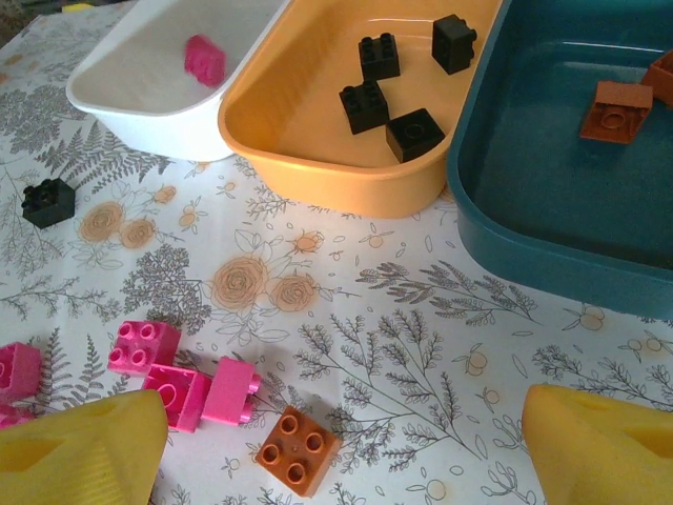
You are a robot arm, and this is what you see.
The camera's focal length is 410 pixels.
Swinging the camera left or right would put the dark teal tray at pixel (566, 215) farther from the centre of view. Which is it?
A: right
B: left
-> B
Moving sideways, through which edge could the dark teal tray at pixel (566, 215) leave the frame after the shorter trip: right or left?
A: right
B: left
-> A
